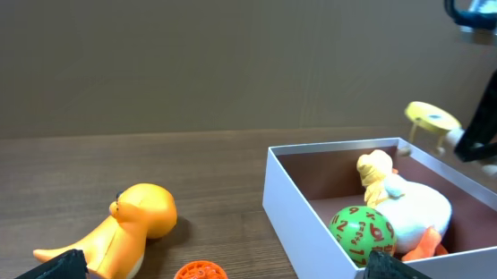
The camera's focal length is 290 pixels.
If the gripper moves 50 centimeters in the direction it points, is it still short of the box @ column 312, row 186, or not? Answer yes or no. No.
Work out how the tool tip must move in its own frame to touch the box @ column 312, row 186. Right by 11.9 centimeters, then down by 13.7 centimeters, then forward by 27.8 centimeters.
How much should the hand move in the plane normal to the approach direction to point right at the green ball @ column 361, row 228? Right by 13.0 centimeters, then down by 10.9 centimeters.
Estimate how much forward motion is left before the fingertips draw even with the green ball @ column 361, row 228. 15.3 centimeters.
